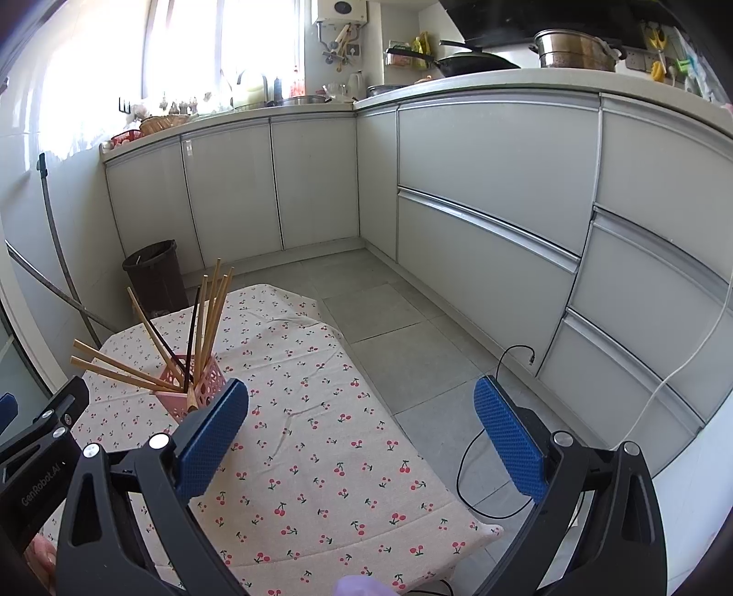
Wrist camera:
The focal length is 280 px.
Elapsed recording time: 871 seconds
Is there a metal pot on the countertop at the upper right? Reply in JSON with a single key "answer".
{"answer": "yes"}

Is it the point at column 216, row 150 or the point at column 488, row 478 that's farther from the camera? Use a full sentence.
Between the point at column 216, row 150 and the point at column 488, row 478, the more distant from the lens is the point at column 216, row 150.

Distance, the holder near column 200, row 389 to the point at column 407, row 540 (m)? Use a full sentence.
The direct distance between the holder near column 200, row 389 and the point at column 407, row 540 works out to 0.282 m.

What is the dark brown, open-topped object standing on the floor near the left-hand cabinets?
It is a trash bin.

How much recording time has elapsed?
The elapsed recording time is 871 seconds.

The holder near column 200, row 389 and the point at column 275, row 257: which one is nearer to the camera? Use a full sentence.
Of the holder near column 200, row 389 and the point at column 275, row 257, the camera is closer to the holder near column 200, row 389.

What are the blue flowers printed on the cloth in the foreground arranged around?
The cloth isn't printed with blue flowers; it has small red cherry-like prints on a pale background.

